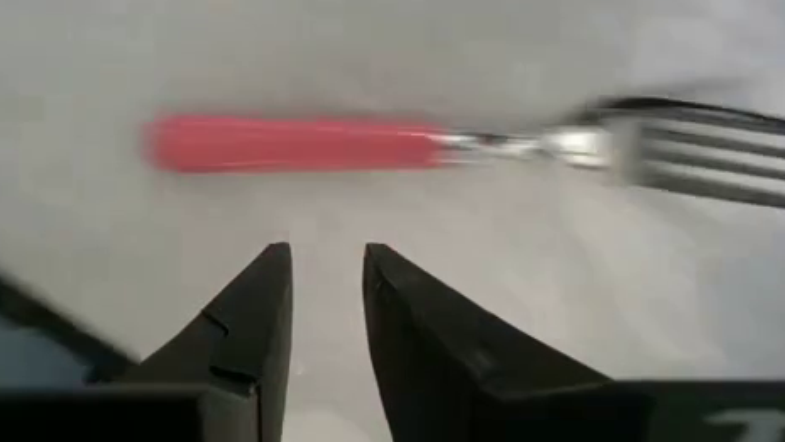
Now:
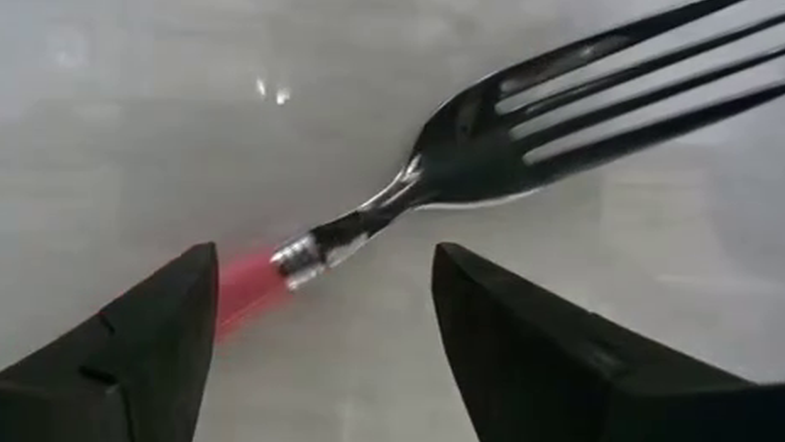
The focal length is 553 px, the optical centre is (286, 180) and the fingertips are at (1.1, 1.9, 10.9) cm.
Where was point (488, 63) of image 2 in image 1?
[656, 86]
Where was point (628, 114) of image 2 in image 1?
[744, 175]
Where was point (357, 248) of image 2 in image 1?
[509, 157]
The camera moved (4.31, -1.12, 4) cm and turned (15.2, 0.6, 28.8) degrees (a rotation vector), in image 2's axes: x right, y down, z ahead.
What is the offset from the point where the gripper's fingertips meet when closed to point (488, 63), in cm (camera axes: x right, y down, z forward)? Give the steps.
In image 1: (656, 86)
Lens distortion: small
With the camera's turn undone = (656, 86) rotated by (-15.2, -0.6, -28.8) degrees = (579, 72)
Disparity in x = 579 - 488 = 91 px
Pixels from centre = 579 - 286 = 293 px
Depth = (focal length · move right - pixels from centre · move ahead) / disparity = (553 · 4.31 - 293 · 4) / 91 = (2383.43 - 1172) / 91 = 1211.43 / 91 = 13.3 cm
Right of the camera = (x - centre x) · depth / focal length = (488 - 286) · 13.3 / 553 = 4.9 cm
Down from the camera = (y - centre y) · depth / focal length = (63 - 180) · 13.3 / 553 = -2.8 cm
Offset = (right, down, depth) - fingertips = (4.9, -2.8, 13.3) - (1.1, 1.9, 10.9) = (3.8, -4.7, 2.4) cm
Between the fingers? no
